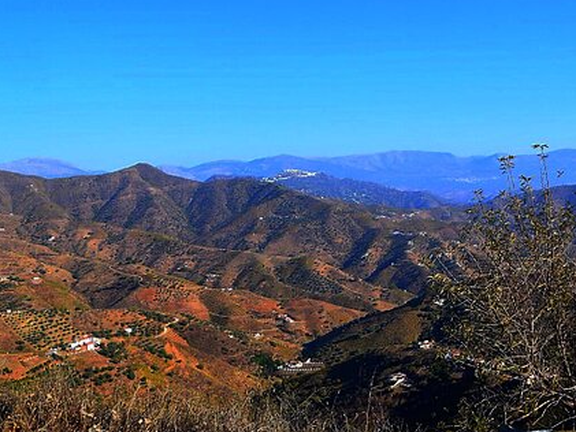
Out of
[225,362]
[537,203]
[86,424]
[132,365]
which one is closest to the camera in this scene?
[86,424]

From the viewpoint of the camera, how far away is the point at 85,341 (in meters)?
53.6

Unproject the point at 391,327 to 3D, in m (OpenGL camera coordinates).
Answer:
(12.69, -13.58, -70.46)

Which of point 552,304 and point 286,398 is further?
point 286,398

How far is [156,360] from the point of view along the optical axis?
52.3 meters

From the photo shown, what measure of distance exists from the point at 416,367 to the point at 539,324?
1279 inches

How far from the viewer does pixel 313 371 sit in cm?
5091

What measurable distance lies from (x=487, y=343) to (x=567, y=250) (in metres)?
1.65

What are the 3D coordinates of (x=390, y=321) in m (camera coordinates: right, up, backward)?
(12.99, -13.41, -73.14)

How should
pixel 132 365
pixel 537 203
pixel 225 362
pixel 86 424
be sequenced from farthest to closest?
pixel 225 362, pixel 132 365, pixel 537 203, pixel 86 424

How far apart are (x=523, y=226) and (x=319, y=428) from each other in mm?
3867

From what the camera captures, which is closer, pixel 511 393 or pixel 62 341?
pixel 511 393

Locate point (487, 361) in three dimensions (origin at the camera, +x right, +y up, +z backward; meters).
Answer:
(2.68, -1.96, -7.70)

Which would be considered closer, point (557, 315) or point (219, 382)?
point (557, 315)

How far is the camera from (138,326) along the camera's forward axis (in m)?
66.7

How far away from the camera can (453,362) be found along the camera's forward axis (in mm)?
8147

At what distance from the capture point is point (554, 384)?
7.49m

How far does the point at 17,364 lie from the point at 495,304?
42.2 m

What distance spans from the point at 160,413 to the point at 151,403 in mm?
884

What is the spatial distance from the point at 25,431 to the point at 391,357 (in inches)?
1582

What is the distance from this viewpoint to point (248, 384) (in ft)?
162

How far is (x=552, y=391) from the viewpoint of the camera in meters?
7.29

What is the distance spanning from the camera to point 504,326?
7.32 meters
